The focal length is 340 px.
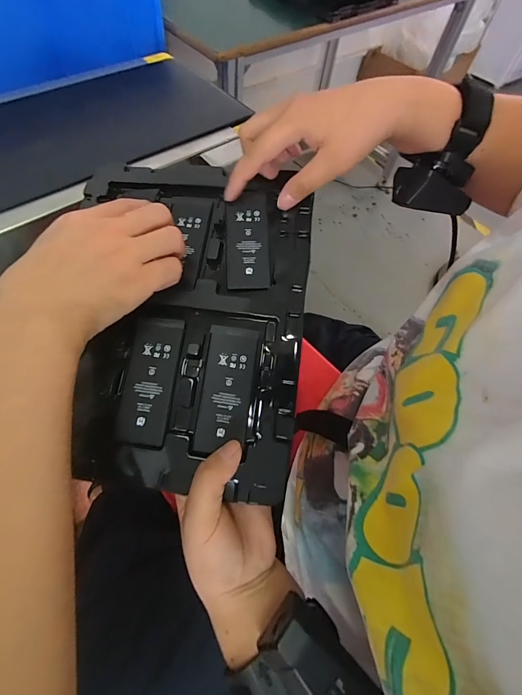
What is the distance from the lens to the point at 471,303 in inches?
8.70

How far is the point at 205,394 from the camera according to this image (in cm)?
26.5

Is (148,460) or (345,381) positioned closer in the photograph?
(148,460)

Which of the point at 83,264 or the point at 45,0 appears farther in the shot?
the point at 45,0

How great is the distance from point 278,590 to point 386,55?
215.0 cm

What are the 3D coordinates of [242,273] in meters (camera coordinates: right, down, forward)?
(-0.017, -0.066, 0.283)

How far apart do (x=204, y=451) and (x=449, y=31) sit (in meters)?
1.47

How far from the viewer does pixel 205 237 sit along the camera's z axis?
0.968 feet

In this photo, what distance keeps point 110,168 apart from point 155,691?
1.577 ft

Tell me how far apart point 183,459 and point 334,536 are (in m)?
0.14

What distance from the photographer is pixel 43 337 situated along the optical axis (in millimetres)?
182

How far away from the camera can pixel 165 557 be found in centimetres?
44.0

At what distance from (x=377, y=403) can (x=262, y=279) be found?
14.1 centimetres

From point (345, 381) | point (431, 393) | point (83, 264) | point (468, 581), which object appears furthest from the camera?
point (345, 381)

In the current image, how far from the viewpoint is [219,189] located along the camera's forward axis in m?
0.30

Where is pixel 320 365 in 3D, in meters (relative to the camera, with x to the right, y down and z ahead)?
(0.092, 0.019, 0.568)

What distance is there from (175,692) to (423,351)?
1.204ft

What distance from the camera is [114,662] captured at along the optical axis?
0.36 meters

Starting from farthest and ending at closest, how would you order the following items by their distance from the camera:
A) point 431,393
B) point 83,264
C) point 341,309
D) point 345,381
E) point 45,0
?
point 341,309, point 45,0, point 345,381, point 431,393, point 83,264

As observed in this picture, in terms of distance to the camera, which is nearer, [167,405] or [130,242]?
[130,242]

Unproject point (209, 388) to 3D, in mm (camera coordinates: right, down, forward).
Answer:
(-40, 27, 266)

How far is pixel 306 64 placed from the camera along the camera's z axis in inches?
51.61

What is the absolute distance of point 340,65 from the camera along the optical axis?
1.53m
